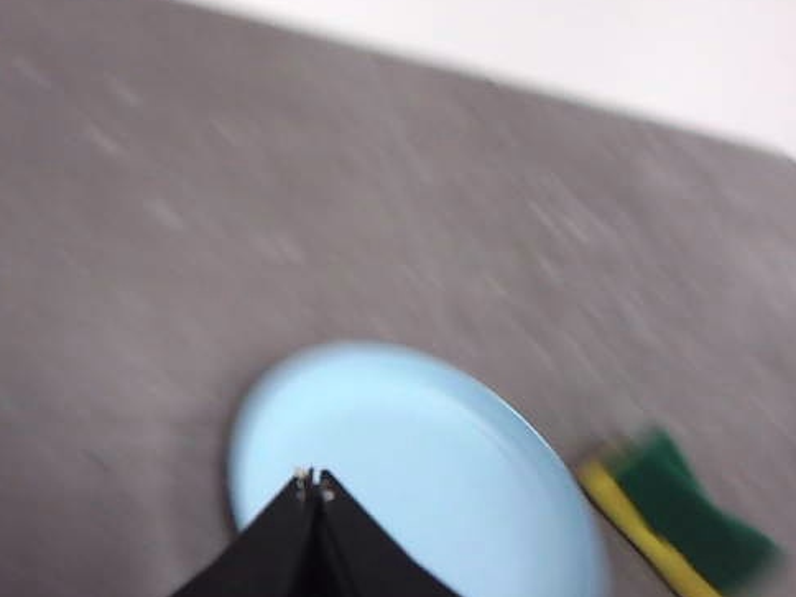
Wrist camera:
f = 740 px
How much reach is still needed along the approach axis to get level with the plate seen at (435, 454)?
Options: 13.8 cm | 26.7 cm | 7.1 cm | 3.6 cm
26.7 cm
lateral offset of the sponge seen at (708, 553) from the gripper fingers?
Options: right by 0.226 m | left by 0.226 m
right by 0.226 m
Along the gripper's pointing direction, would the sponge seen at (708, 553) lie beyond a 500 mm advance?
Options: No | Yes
No
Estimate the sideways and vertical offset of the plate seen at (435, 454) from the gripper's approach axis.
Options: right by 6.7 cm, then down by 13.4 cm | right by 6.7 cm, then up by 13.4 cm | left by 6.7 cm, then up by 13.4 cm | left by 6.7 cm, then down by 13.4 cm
right by 6.7 cm, then down by 13.4 cm
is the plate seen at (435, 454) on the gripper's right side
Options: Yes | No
Yes
